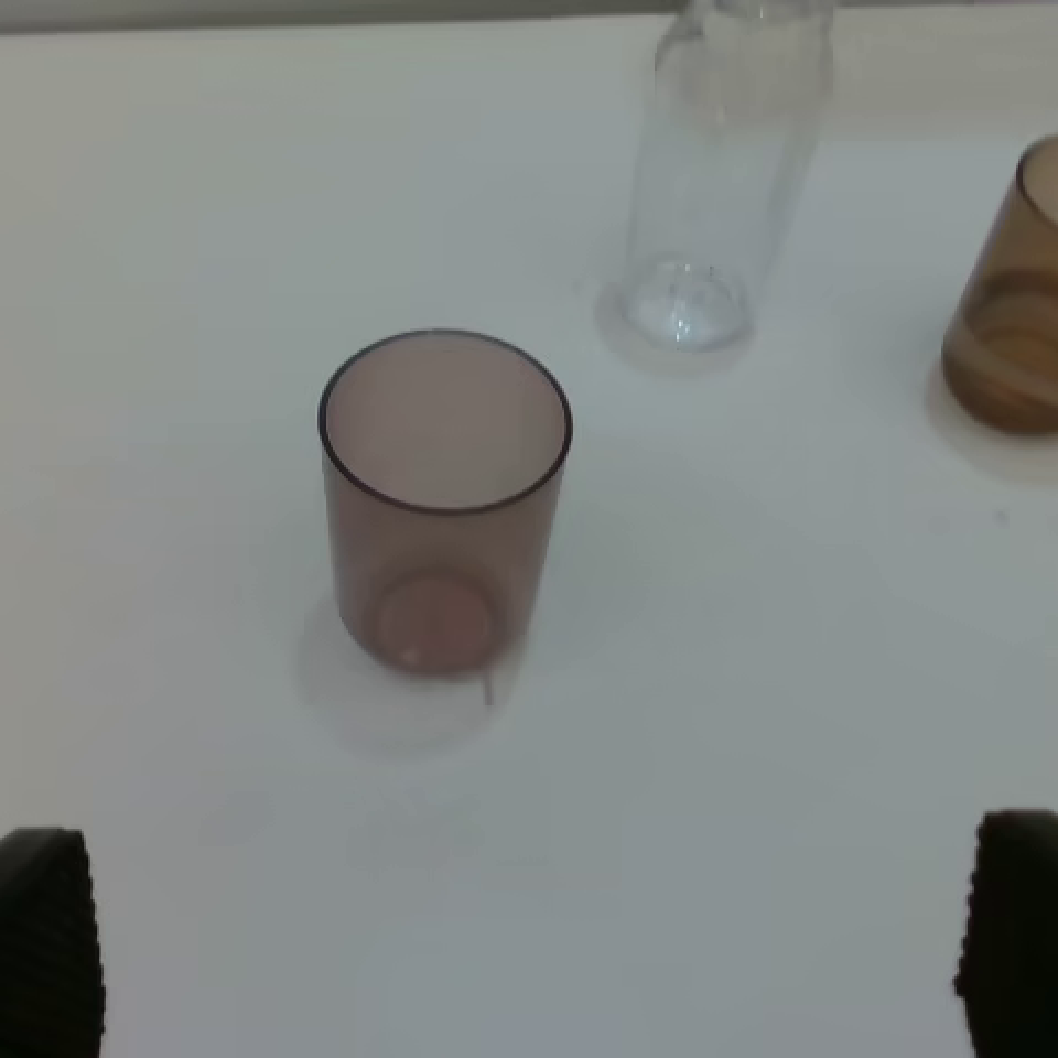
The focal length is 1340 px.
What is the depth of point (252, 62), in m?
0.613
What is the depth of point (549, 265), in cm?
53.2
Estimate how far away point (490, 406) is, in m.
0.369
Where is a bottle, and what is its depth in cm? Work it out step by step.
Pixel: (741, 65)
Opposite edges: (641, 154), (801, 183)
Span in the image = sqrt((801 - 641)**2 + (183 - 154)**2) = 163 px
Physical span ~ 5.6 cm
Distance = focal length * physical span / span in the image = 1340 * 5.6 / 163 = 46.0 cm
